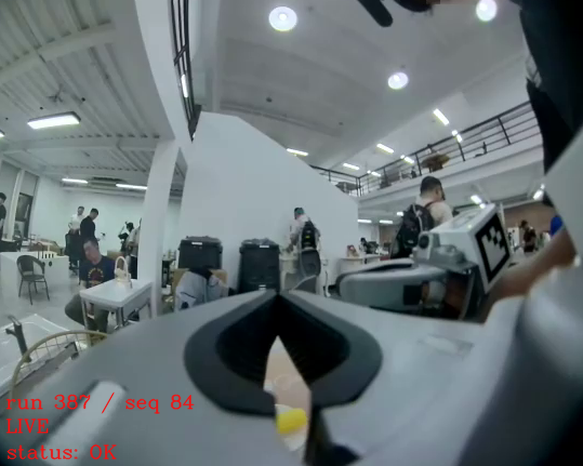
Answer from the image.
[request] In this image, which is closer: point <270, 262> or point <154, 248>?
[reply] point <154, 248>
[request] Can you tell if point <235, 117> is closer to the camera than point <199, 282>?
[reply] no
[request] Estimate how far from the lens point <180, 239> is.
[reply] 241 centimeters
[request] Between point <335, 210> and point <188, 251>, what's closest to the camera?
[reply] point <188, 251>
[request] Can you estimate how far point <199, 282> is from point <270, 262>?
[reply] 112 centimeters
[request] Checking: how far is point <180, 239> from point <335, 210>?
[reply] 344 centimeters
